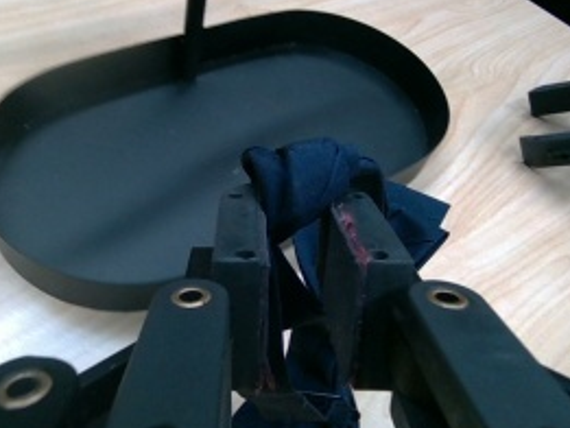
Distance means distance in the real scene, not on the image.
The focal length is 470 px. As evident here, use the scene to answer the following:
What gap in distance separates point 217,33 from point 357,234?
0.881 feet

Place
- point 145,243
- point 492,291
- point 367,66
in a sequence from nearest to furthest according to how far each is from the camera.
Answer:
point 145,243
point 492,291
point 367,66

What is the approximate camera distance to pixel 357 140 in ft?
1.056

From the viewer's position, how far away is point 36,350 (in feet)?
0.649

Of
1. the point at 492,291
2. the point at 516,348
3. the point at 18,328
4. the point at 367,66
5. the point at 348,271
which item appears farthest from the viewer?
the point at 367,66

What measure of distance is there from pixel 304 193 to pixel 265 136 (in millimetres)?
209

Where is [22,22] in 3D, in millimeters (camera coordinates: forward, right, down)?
(314, -186, -136)

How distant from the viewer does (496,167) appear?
0.344 meters

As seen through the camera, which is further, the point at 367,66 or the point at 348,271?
the point at 367,66

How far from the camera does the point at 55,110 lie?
0.880 ft

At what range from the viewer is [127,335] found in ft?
0.696

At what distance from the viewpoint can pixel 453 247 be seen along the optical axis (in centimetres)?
29.0

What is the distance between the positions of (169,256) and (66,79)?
0.124 m

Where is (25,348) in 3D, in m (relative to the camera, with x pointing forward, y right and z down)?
(0.197, -0.113, 0.058)

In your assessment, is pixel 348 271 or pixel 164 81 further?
pixel 164 81

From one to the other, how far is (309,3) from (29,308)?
1.116 feet

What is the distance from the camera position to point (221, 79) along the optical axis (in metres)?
0.324

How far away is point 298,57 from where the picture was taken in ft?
1.179

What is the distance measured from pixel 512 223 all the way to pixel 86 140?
10.60 inches

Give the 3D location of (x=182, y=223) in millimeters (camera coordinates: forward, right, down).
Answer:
(251, -56, 5)

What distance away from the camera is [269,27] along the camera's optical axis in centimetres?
34.1

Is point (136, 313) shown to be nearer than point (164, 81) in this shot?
Yes

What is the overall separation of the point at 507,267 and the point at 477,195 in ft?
0.176
